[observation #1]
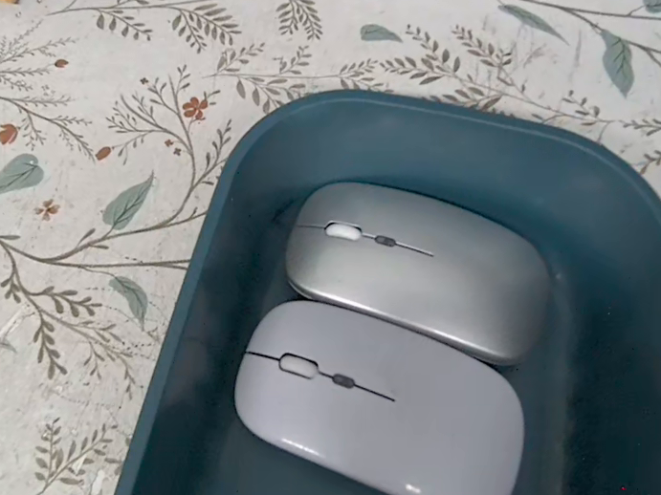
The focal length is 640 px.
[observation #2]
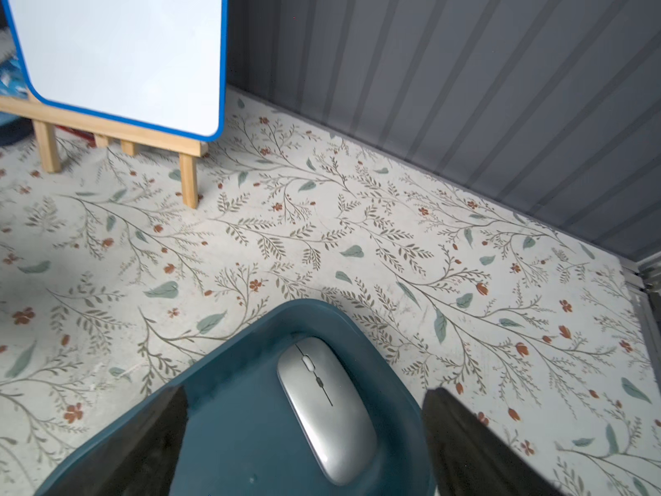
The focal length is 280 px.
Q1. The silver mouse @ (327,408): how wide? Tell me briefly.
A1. That'd be about 56 mm.

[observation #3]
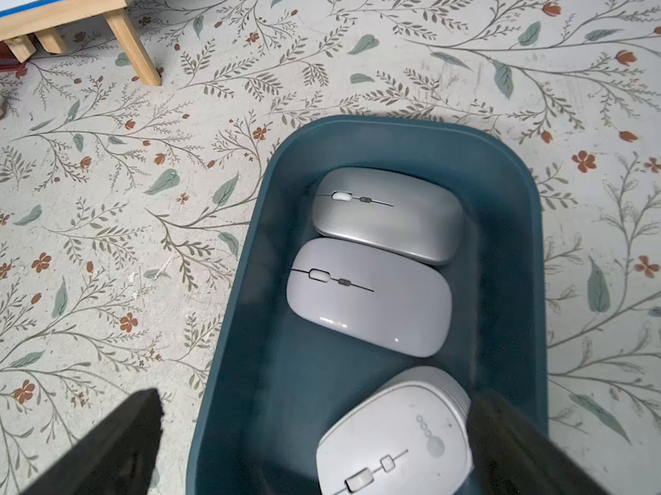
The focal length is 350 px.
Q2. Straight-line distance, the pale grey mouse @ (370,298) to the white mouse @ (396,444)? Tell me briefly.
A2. Around 75 mm, point to point.

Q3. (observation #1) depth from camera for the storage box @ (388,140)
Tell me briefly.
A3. About 271 mm.

